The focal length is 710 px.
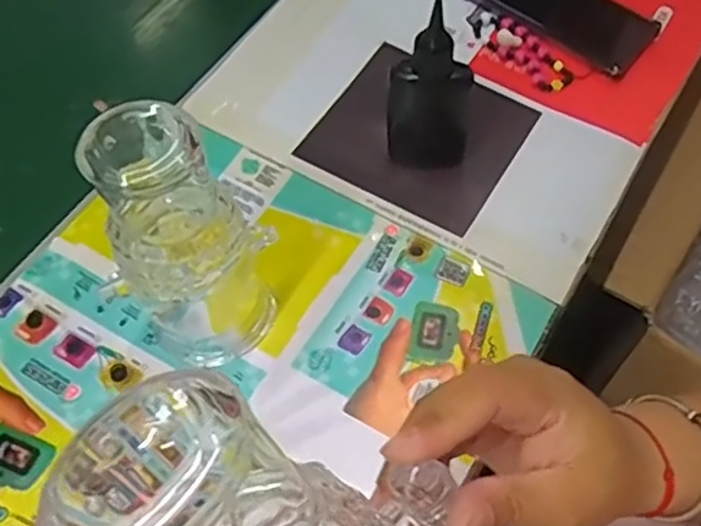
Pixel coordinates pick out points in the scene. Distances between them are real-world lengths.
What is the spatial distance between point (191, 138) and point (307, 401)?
18.4cm

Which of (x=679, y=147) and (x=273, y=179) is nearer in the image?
(x=273, y=179)

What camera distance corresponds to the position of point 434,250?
0.499 m

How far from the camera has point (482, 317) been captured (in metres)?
0.473

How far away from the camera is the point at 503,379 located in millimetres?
254

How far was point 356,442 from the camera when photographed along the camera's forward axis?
1.415 ft

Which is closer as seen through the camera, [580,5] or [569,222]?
[569,222]

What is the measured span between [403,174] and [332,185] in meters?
0.055

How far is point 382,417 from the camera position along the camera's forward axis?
17.18 inches

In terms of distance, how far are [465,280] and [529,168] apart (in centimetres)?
11.7

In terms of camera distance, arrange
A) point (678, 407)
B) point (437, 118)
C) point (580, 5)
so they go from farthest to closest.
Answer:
1. point (580, 5)
2. point (437, 118)
3. point (678, 407)

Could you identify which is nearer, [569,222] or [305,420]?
[305,420]

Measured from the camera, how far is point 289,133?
0.560 metres

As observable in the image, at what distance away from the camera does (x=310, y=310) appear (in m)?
0.480

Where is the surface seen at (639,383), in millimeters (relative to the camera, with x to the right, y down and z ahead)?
(269, 112, 631)

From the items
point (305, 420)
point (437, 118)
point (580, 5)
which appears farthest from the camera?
point (580, 5)

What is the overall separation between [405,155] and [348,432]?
209 mm

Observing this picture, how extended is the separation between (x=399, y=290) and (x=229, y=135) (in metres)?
0.187

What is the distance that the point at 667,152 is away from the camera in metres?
0.628

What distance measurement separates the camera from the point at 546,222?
0.516 m

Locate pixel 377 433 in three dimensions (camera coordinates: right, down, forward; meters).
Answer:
(0.017, 0.106, 0.433)

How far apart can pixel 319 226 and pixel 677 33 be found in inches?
14.17

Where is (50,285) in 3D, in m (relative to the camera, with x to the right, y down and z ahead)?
(-0.200, 0.016, 0.494)
